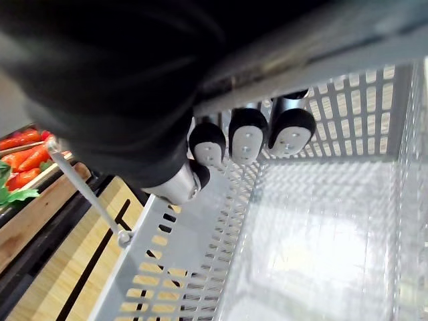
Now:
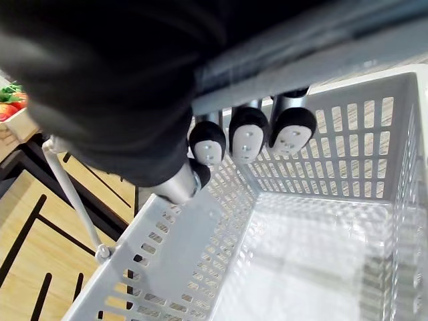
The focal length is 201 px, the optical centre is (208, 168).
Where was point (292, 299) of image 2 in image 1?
out of view
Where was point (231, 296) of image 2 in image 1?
out of view
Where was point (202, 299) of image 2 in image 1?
out of view
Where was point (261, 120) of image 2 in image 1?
on the gripper
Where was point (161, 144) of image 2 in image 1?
on the gripper
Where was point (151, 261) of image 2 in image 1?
out of view
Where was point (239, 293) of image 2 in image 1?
out of view
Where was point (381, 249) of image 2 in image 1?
out of view
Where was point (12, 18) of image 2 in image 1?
on the gripper
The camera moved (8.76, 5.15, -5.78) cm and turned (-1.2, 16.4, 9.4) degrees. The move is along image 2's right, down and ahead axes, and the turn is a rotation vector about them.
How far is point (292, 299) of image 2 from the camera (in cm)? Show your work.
In image 1: out of view, so can't triangulate
Estimated depth ≈ 27.7 cm
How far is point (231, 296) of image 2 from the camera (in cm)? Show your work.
In image 1: out of view, so can't triangulate
Estimated depth ≈ 31.4 cm
